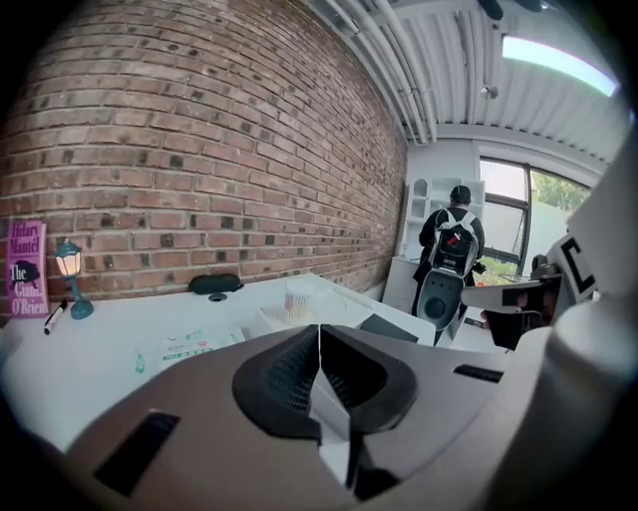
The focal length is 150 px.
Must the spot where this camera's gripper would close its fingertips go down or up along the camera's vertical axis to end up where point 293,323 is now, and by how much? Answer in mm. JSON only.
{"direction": "down", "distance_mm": 73}

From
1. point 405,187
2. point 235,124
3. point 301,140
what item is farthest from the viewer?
point 405,187

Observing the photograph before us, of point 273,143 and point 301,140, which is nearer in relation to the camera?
point 273,143

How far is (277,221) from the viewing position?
2.024 ft

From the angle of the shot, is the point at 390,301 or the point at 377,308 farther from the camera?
the point at 390,301

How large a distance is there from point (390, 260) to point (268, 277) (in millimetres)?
2056

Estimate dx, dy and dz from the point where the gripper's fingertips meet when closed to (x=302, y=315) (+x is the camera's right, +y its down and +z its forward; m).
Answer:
(-0.037, 0.060, 0.153)

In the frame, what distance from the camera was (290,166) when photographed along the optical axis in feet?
1.945

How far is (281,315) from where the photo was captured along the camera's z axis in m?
0.271

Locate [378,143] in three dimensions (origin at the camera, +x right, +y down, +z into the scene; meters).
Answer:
(0.557, -1.035, 1.165)

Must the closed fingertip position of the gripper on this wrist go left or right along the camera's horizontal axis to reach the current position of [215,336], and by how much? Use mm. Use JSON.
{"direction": "left", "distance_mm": 197}

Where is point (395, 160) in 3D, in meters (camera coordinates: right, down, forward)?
(0.956, -1.173, 1.582)

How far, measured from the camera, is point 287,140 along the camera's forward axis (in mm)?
544

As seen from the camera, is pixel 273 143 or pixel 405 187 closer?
pixel 273 143

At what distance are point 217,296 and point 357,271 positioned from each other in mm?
1155

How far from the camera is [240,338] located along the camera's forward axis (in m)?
0.243

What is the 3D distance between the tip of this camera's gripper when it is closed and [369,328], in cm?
29.3

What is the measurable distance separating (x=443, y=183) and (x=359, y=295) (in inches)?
87.32

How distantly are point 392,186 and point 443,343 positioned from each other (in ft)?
6.366

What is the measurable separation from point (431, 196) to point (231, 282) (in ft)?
7.956

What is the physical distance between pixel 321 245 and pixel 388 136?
1519mm

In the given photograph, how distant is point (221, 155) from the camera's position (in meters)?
0.388

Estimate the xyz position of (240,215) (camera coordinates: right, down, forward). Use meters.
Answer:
(-0.278, -0.140, 0.495)

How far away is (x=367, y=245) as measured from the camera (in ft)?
4.545

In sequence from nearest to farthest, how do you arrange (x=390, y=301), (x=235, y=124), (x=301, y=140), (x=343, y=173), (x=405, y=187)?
(x=235, y=124), (x=301, y=140), (x=343, y=173), (x=390, y=301), (x=405, y=187)

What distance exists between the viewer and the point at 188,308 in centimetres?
32.7

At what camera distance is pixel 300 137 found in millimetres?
585
